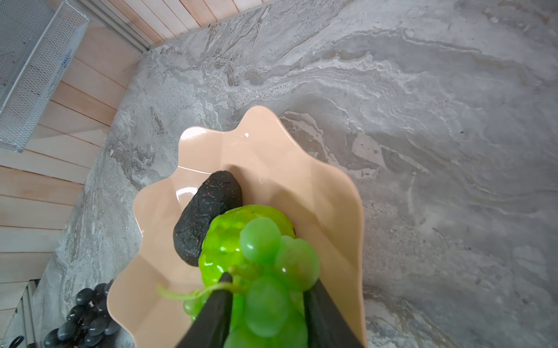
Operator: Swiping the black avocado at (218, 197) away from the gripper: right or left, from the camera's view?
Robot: left
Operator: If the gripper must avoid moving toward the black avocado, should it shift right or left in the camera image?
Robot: right
